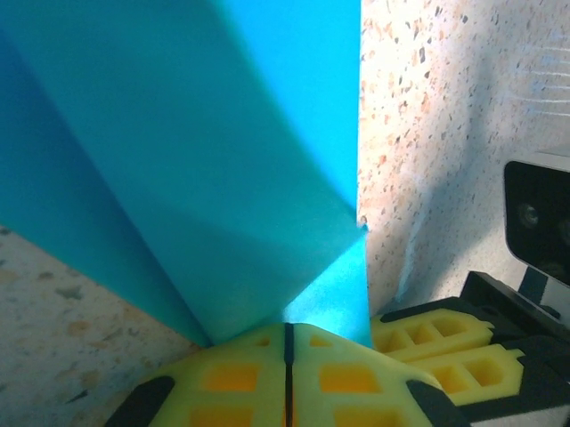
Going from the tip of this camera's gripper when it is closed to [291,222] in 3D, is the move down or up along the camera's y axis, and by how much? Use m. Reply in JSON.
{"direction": "up", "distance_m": 0.032}

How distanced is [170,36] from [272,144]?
0.025m

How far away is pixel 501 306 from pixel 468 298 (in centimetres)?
1.9

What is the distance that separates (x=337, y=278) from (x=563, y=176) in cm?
7.8

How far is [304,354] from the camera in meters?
0.072

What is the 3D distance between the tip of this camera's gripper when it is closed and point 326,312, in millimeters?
14

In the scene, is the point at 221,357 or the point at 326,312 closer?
the point at 221,357

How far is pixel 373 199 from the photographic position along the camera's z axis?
0.360ft

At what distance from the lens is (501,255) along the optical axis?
1.030ft

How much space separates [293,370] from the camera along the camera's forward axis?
6.8cm

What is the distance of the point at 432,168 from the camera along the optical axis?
134 mm

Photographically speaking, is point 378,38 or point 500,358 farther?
point 500,358

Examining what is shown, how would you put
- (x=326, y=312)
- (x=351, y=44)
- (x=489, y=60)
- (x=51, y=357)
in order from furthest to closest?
1. (x=489, y=60)
2. (x=326, y=312)
3. (x=351, y=44)
4. (x=51, y=357)

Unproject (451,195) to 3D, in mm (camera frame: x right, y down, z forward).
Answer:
(78, -8, 162)

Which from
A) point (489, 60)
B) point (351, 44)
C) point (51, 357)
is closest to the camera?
point (51, 357)

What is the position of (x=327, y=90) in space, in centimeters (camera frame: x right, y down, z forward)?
(0.9, -2.5, 7.1)

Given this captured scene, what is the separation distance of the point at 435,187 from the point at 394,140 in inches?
1.86

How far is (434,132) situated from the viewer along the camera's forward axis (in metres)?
0.125

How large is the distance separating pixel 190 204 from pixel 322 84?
3.5 cm

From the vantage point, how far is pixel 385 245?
5.00 inches

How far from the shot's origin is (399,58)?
9.4 cm

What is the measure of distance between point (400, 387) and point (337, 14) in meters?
0.071

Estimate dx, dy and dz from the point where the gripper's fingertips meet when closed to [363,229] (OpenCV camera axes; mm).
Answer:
(23, -29, 13)

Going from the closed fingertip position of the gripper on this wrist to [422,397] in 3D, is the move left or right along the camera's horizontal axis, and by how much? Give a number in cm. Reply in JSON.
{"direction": "right", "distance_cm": 2.2}

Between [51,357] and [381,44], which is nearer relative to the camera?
[51,357]

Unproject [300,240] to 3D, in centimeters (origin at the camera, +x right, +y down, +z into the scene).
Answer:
(0.4, 0.6, 8.0)

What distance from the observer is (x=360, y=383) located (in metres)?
0.070
